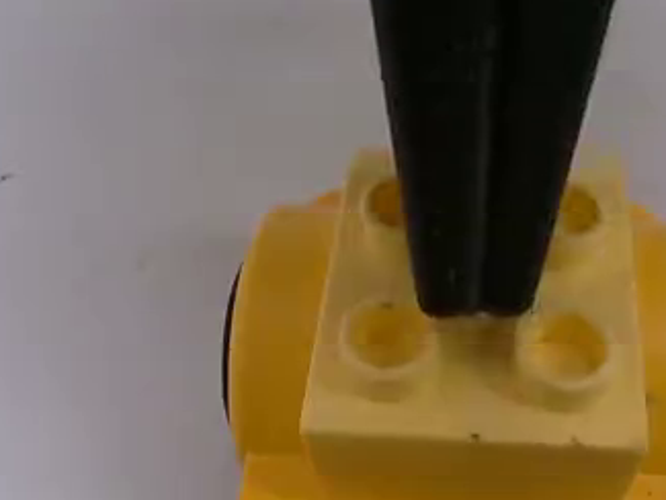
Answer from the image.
Report the point-to-point distance between the spot at (54, 228) and the pale yellow block seen at (474, 464). In millimeters, please. ~96 mm
How far is the spot at (623, 126) beyond the spot at (326, 318) as seen from the camera (millimeters)? By about 67 mm.
Estimate the real-world distance between the spot at (224, 152) and the spot at (242, 195). In millimeters, please. I get 11 mm.
distance the spot at (623, 126) and the spot at (349, 349)
In millimeters, please. Around 94 mm, point to point.
